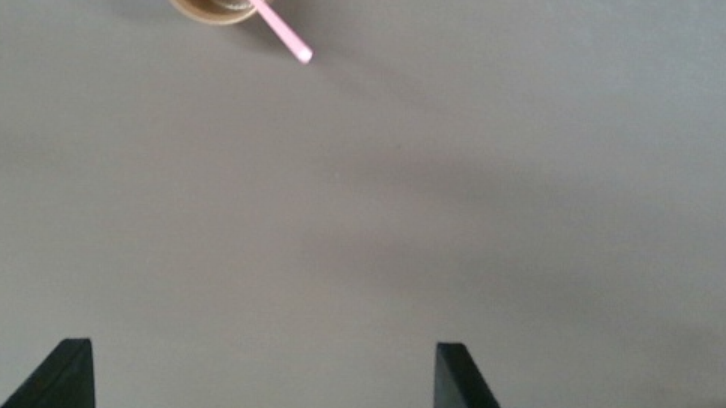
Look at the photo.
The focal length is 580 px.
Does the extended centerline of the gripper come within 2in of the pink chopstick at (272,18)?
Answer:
Nope
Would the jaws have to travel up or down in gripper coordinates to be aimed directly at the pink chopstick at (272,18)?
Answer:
Up
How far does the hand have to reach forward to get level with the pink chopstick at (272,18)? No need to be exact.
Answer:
22cm
